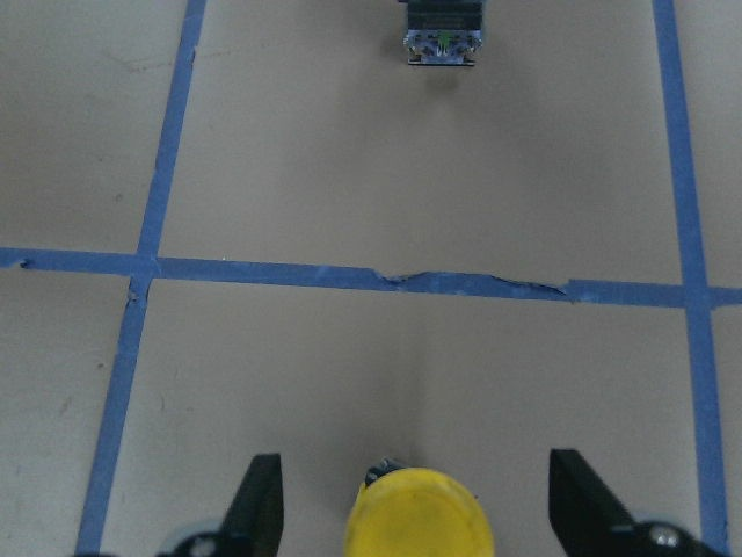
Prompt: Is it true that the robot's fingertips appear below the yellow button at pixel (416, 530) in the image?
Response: No.

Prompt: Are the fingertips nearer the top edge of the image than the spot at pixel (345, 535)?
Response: Yes.

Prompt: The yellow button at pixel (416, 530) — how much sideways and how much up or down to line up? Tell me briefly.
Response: 0.2 centimeters to the right and 2.4 centimeters down, roughly.

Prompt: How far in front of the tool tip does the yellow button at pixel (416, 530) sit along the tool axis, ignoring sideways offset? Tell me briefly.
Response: Close to 1.0 centimeters.

